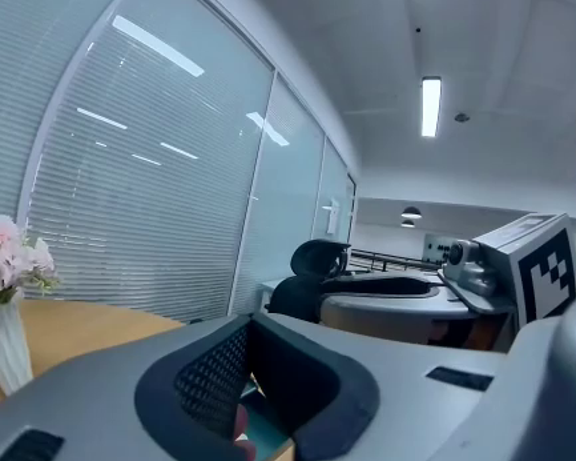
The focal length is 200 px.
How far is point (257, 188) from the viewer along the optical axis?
1.37m

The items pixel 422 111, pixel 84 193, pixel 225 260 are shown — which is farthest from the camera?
pixel 422 111

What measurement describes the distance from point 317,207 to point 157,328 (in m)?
2.06

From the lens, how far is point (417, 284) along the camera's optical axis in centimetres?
16.3

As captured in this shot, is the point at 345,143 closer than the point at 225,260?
No

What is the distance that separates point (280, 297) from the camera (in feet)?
2.35

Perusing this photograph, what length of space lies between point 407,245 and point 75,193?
6272mm

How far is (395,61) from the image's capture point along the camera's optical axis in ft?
6.81

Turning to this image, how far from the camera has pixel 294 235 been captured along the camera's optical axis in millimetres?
1973

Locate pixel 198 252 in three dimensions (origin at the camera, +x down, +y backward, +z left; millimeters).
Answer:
(127, -1025, 482)

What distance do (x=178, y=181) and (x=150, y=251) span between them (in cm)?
35.4

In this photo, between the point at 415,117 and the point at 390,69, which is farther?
the point at 415,117

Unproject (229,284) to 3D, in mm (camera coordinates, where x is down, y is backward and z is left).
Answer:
(363, -1276, 380)

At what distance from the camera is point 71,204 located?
0.46 metres

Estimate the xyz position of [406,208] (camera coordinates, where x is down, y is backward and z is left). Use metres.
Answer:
(-0.538, -5.090, -3.179)

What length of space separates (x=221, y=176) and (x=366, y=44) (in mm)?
2638

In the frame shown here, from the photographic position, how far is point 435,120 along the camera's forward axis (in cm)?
229.8

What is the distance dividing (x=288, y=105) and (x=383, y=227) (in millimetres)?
4891

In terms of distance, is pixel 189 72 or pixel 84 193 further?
pixel 189 72

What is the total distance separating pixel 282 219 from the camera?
1.73 metres

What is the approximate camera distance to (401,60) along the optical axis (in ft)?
6.65

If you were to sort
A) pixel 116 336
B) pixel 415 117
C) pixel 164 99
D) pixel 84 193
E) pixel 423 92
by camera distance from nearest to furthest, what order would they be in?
pixel 116 336
pixel 84 193
pixel 164 99
pixel 423 92
pixel 415 117
